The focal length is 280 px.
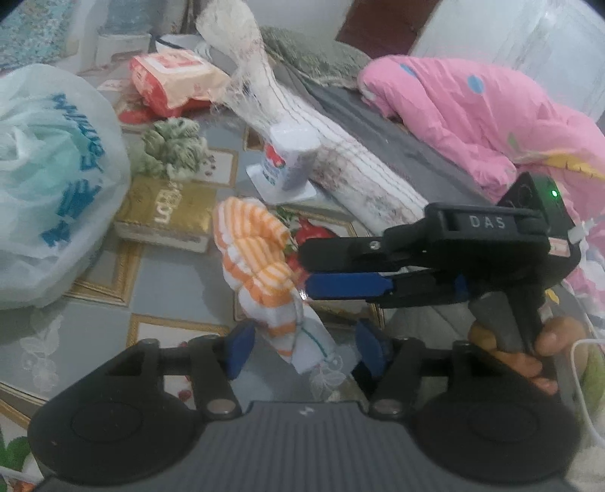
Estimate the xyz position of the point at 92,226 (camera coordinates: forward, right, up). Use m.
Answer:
(0.144, -0.138, 0.021)

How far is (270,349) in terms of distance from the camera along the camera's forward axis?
0.581 ft

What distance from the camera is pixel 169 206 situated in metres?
0.185

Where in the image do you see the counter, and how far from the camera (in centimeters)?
[174, 280], 18.0 centimeters

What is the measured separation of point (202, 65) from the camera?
308 mm

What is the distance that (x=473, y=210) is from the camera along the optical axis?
0.107 metres

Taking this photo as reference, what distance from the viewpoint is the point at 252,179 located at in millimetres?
272

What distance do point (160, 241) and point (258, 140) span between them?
192mm

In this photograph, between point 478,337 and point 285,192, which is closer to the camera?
point 478,337

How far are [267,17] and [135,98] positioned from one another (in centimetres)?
199.9

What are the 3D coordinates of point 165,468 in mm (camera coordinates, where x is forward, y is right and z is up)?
(37, -26, -39)

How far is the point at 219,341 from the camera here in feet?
0.326

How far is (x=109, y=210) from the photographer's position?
15.6cm

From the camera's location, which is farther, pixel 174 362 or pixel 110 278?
pixel 110 278

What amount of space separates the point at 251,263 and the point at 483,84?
714mm

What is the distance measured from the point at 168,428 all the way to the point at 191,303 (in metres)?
0.135

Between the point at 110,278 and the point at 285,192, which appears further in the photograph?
the point at 285,192

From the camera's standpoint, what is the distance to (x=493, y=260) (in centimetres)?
11.9
